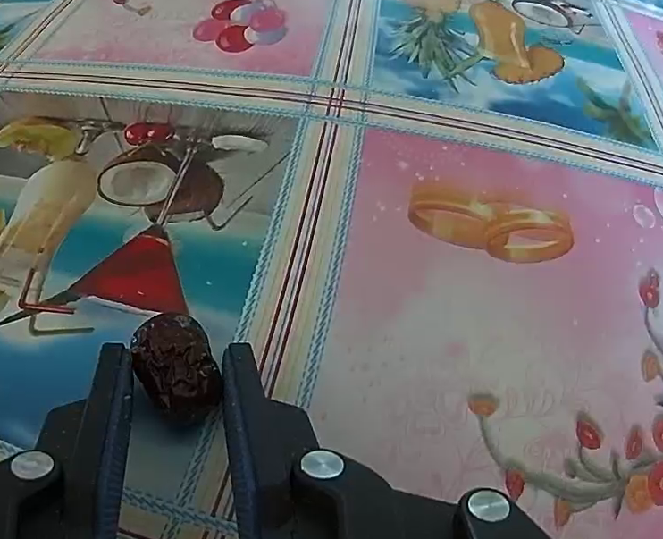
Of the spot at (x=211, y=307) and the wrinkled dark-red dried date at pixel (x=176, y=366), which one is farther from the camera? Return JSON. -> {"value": "spot at (x=211, y=307)"}
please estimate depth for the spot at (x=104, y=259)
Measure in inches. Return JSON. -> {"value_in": 5.7}
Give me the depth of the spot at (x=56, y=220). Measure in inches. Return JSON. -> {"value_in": 5.9}
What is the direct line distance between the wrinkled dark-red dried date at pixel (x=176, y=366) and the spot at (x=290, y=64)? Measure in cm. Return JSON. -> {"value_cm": 13.1}
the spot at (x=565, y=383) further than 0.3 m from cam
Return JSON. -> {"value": false}
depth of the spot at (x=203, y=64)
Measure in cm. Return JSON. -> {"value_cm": 19.6}
